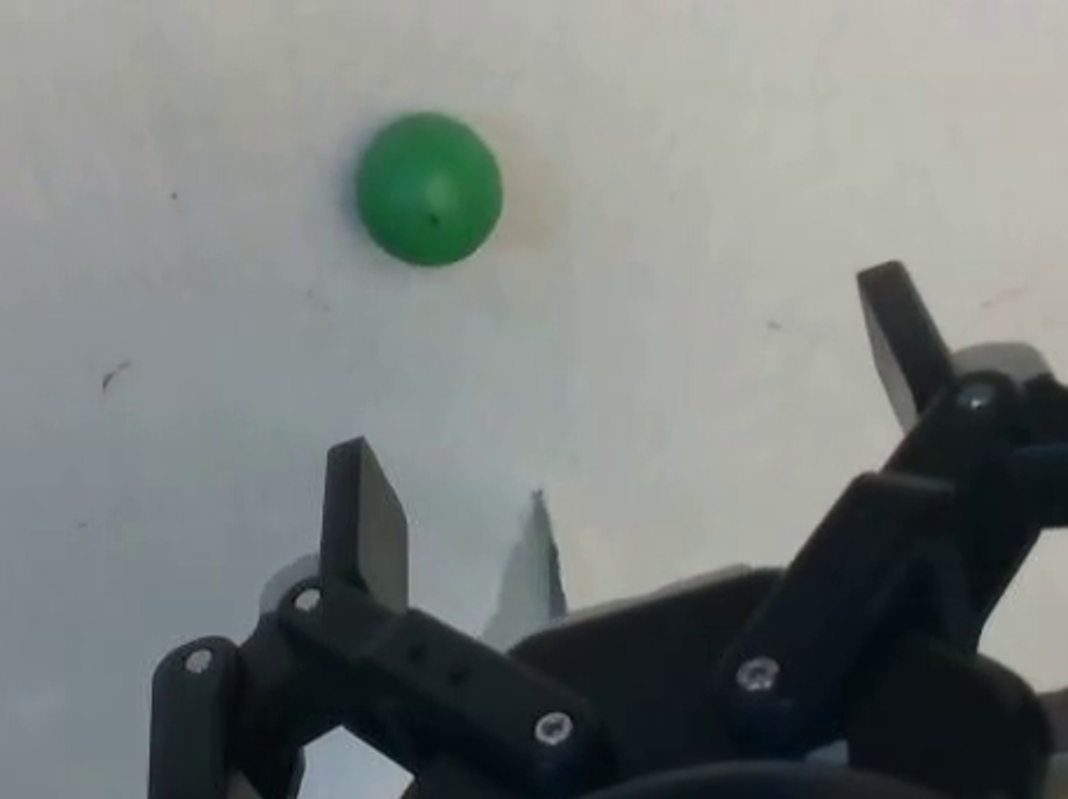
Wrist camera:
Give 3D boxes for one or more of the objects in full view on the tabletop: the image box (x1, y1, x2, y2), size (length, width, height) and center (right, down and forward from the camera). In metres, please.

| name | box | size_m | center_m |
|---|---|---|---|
| green ball | [355, 112, 502, 266] | [0.040, 0.037, 0.039] | [-0.031, -0.066, 0.433] |

